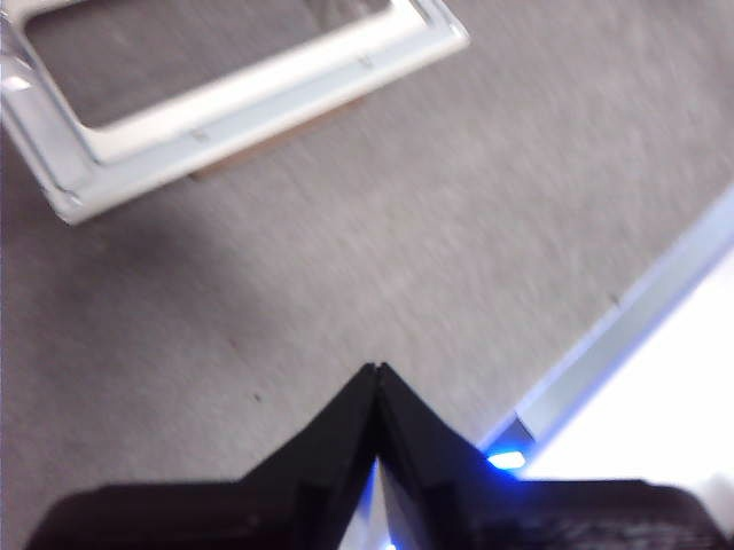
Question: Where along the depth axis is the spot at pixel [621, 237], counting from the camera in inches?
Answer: 16.3

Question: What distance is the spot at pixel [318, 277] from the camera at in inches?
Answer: 13.4

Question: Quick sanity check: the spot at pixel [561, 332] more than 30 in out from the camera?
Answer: no

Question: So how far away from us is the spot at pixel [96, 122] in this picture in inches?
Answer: 13.3

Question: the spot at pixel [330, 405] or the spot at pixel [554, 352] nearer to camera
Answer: spot at pixel [330, 405]

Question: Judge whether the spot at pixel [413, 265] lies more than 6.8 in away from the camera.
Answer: yes

